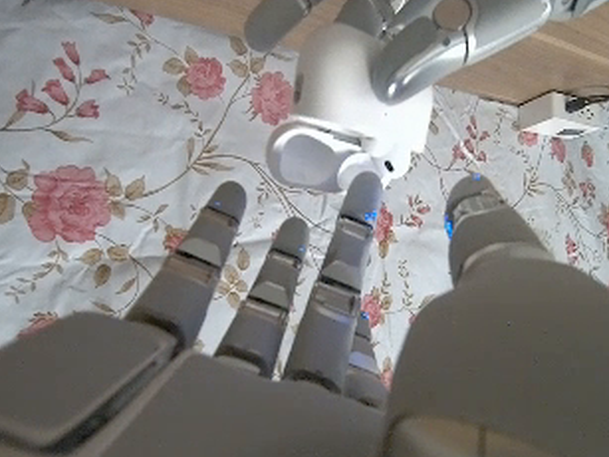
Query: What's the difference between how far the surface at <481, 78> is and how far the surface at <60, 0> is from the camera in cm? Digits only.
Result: 17.9
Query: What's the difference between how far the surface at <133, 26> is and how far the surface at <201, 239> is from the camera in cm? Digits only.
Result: 42.0
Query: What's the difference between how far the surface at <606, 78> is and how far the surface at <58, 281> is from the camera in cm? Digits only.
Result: 20.5
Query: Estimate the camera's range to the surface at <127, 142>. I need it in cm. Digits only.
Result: 55.0
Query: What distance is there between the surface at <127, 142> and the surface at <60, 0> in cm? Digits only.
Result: 14.7
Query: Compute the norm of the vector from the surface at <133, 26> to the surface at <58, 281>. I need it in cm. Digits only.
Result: 28.2
